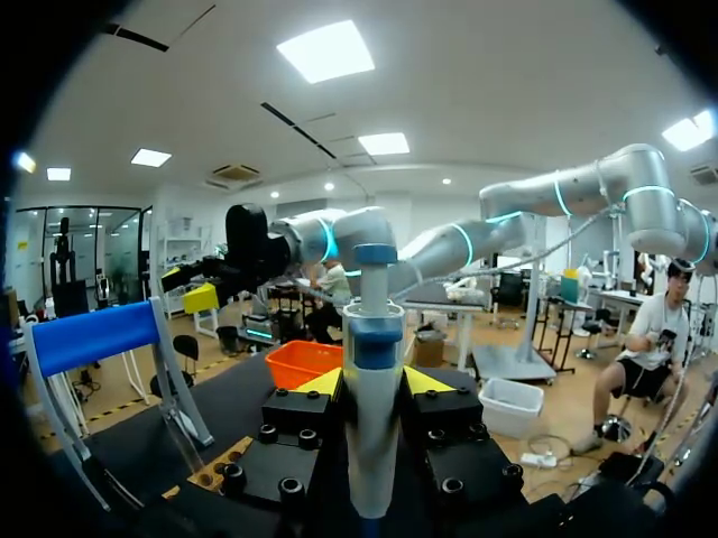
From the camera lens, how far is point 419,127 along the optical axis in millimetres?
2377

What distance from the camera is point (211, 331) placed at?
2.659 m

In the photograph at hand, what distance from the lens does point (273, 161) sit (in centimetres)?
330.7

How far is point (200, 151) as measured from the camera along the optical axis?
2.344m

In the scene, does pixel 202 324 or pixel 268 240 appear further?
pixel 202 324

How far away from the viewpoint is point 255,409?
1.400 ft

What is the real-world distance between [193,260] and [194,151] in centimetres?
243.6

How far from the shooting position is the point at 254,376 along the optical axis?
0.571m

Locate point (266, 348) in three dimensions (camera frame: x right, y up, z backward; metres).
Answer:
(-1.227, -0.804, -2.555)

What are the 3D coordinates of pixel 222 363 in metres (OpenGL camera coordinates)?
(-1.532, -0.870, -2.025)

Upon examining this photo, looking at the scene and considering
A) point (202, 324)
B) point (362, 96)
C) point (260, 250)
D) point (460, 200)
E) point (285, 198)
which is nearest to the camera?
point (260, 250)

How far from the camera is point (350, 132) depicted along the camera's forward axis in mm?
2555

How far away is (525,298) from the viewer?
141.12 inches

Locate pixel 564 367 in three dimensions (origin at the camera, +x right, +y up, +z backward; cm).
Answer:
(218.7, -97.9, -187.7)

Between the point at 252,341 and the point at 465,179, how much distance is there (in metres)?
4.304

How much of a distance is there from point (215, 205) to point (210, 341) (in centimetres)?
341.3

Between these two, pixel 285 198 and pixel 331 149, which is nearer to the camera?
pixel 331 149

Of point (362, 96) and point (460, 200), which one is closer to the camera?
point (362, 96)

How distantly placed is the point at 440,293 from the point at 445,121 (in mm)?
1931

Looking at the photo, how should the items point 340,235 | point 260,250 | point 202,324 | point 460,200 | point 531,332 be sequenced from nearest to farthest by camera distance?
point 260,250 → point 340,235 → point 531,332 → point 202,324 → point 460,200

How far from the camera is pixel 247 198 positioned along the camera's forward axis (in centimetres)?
508.6

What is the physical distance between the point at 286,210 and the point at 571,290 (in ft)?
21.079

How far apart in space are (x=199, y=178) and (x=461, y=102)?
14.487 ft
